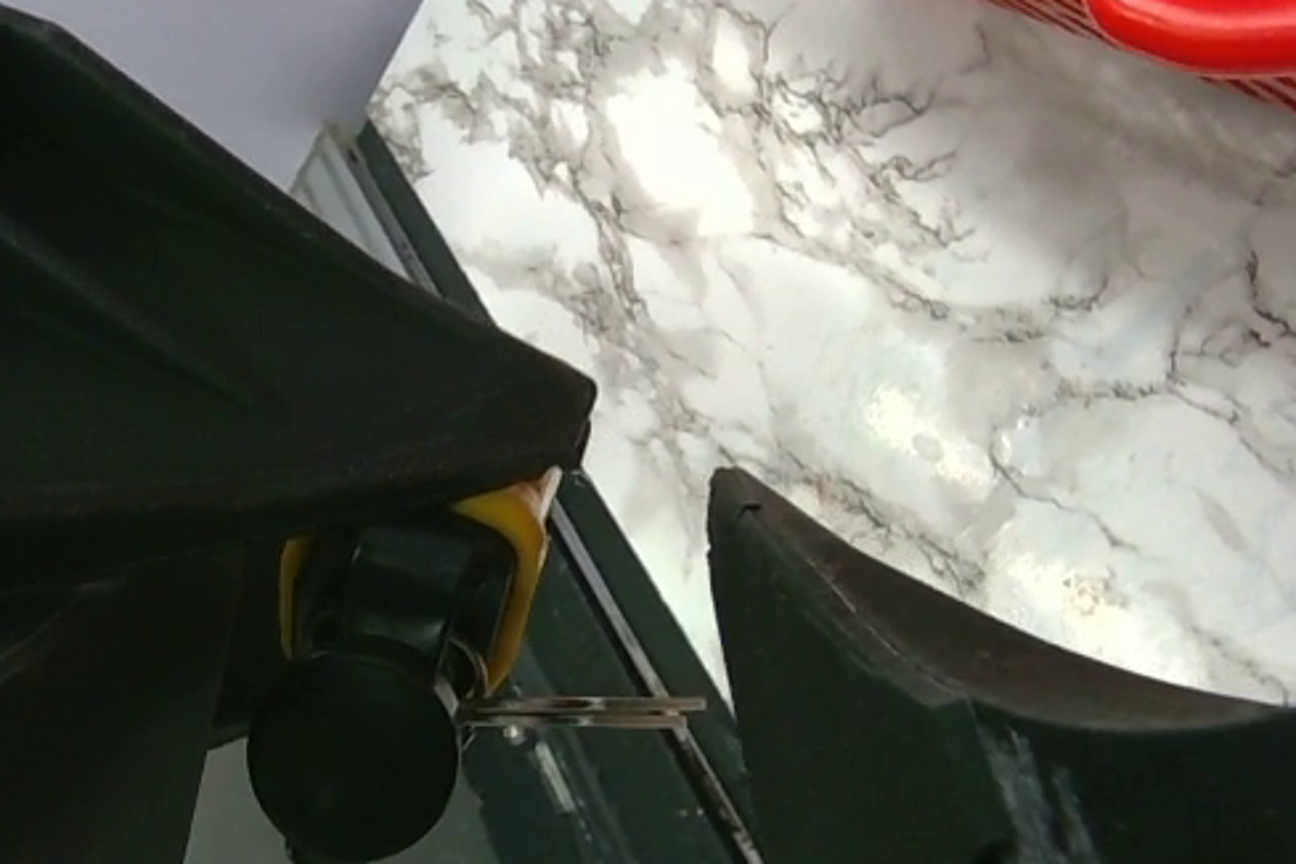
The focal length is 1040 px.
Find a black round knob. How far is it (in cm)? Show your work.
Location: (353, 732)
Edges: (307, 660), (402, 850)
Size in pixels = sqrt((402 - 307)^2 + (850 - 660)^2) = 212 px
Physical size: about 2.1 cm
Distance from the camera = focal length * physical size / size in pixels = 1040 * 2.1 / 212 = 10.3 cm
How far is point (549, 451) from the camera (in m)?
0.114
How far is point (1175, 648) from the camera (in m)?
0.302
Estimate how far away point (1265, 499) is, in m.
0.291
